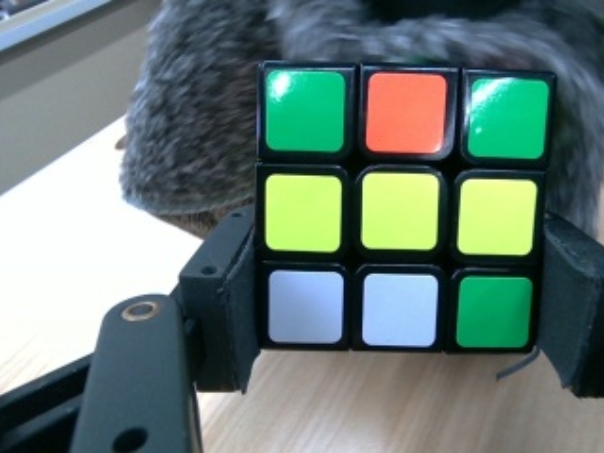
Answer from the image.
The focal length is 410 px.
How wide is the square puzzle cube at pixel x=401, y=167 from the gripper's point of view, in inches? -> Looks like 2.3 inches.
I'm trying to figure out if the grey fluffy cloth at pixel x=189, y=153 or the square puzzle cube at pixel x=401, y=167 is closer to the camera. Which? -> The square puzzle cube is closer.
